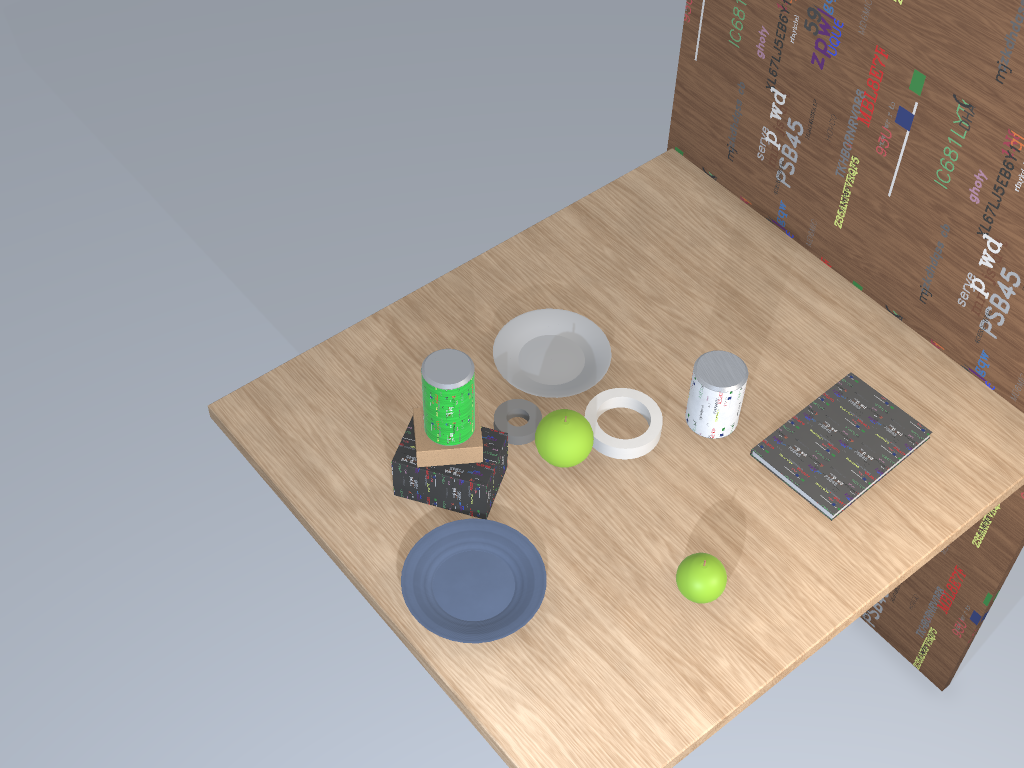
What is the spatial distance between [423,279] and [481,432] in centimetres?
132.4

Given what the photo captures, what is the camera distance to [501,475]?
74.04 inches

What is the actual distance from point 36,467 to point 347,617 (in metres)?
0.73

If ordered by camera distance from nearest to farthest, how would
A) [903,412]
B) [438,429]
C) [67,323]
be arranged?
1. [438,429]
2. [903,412]
3. [67,323]

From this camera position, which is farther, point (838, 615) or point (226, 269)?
point (226, 269)

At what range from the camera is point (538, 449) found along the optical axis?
188.6 cm

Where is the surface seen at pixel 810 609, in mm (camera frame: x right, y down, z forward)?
(379, 287, 1773)

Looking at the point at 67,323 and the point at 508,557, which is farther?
the point at 67,323

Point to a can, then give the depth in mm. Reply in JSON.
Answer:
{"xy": [716, 394], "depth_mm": 1870}

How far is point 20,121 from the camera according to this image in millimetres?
3461

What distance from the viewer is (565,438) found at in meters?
1.86

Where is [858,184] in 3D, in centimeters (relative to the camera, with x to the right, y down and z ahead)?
(50.4, -29.0, 202.7)

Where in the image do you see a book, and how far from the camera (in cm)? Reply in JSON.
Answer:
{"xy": [840, 445], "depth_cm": 192.6}

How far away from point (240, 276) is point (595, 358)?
1339 millimetres

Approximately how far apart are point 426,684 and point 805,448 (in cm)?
90.9

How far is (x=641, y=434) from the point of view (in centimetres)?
195.0

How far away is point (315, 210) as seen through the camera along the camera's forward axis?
10.730 feet

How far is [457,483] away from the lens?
180.9cm

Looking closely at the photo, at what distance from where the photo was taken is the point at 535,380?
2005 millimetres
